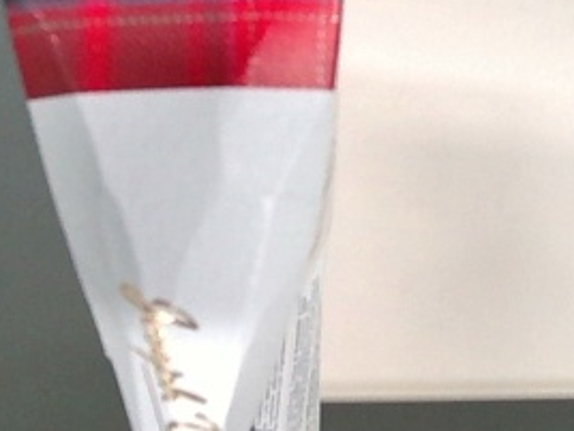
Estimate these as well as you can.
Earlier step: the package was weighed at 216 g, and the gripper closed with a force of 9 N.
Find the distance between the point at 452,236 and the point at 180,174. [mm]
369 mm
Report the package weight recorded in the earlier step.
The package weighed 216 g.
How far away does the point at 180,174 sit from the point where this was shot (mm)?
105 mm
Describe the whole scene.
A white package with a red plaid band at its top and shiny gold script lettering fills the left side of the view, with small print visible along one side. To its right is a plain cream surface with a straight lower edge. The background on the left and along the bottom is dark grey.
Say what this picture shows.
It shows a close-up of a white package with a red plaid band and gold lettering, next to a plain cream surface on a dark grey background.
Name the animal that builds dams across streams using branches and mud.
The beaver builds dams from branches and mud.
